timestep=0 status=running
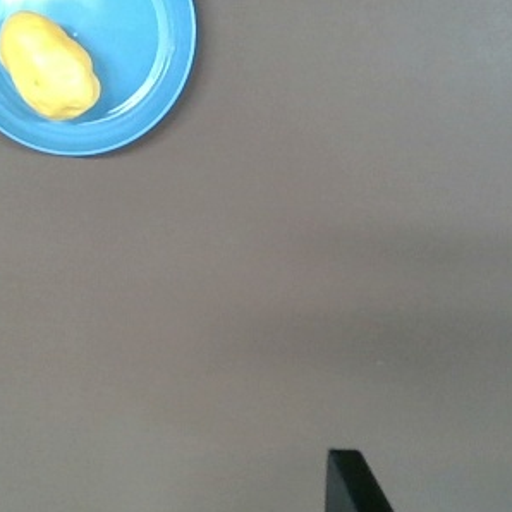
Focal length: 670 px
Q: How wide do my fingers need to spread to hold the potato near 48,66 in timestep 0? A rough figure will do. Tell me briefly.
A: For the potato near 48,66 in timestep 0, the width is 6 centimeters.
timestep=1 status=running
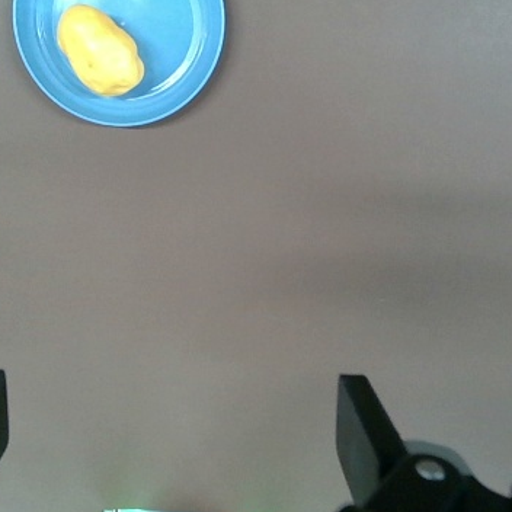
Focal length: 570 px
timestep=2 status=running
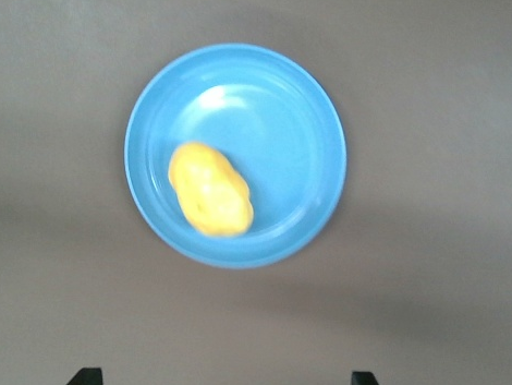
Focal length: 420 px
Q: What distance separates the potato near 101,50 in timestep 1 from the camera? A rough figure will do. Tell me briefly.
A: The camera is separated from the potato near 101,50 in timestep 1 by 51 centimeters.
